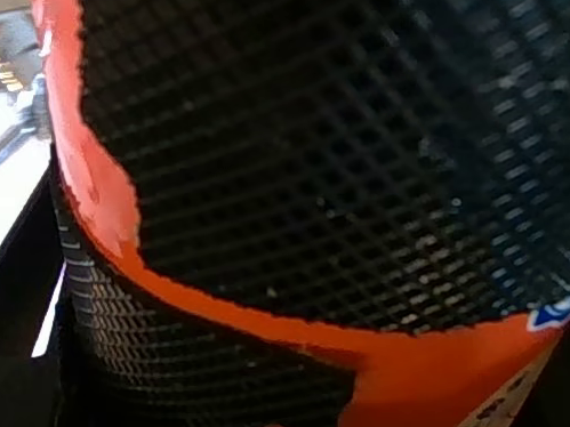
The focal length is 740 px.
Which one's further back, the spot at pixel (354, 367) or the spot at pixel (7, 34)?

The spot at pixel (7, 34).

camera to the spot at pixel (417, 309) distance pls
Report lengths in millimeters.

~65 mm.

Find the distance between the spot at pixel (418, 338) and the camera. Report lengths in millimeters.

~68 mm.

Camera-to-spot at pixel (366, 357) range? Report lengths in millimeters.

~69 mm.

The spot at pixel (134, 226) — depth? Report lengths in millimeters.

~64 mm.

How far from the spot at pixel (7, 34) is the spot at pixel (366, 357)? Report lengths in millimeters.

~377 mm.

